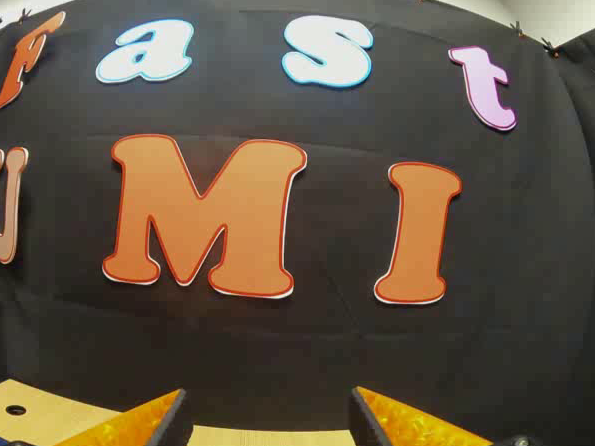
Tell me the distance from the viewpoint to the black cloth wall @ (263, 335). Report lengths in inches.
The depth is 22.0 inches.

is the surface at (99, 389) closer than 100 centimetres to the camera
Yes.

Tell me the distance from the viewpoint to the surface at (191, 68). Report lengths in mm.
Estimated at 581 millimetres.

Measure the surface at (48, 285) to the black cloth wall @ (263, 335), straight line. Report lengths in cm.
Roughly 46.5 centimetres.

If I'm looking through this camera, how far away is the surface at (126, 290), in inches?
Maybe 20.6 inches.

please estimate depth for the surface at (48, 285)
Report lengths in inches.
The surface at (48, 285) sits about 19.7 inches away.

